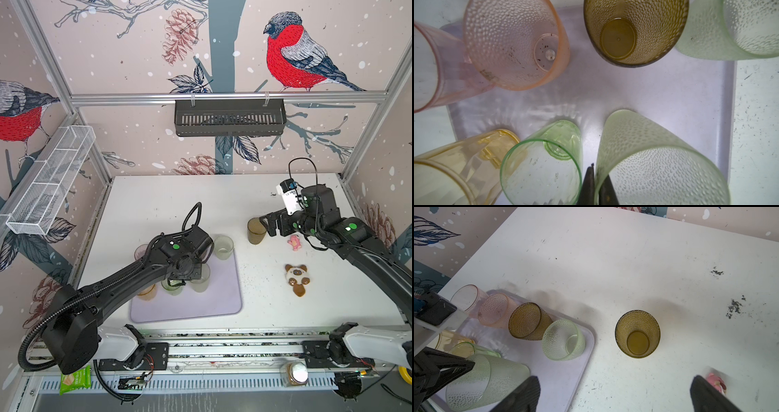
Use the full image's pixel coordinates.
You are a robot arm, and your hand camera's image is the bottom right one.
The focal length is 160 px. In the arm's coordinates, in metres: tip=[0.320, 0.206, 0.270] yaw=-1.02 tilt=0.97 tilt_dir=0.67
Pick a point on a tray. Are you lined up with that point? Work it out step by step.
Tray: pixel (559, 374)
Spot straight below the gripper: (634, 383)
Offset right in the image: about -0.165 m
Offset up in the image: about 0.017 m
Image right, in the arm's axes = (cos(yaw), sin(yaw)) = (cos(-1.02), sin(-1.02)) = (0.523, -0.852)
Image up, in the arm's axes = (-sin(yaw), cos(yaw)) = (0.852, 0.523)
Move = offset right * image right + offset up * image up = -0.165 * (0.523, -0.852) + 0.017 * (0.852, 0.523) = (-0.072, 0.149) m
New position = tip + move = (0.320, 0.206) + (-0.072, 0.149) = (0.248, 0.355) m
Distance to move = sqrt((-0.072)^2 + 0.149^2) = 0.165 m
Lined up (within 0.02 m)? 0.165 >= 0.02, so no
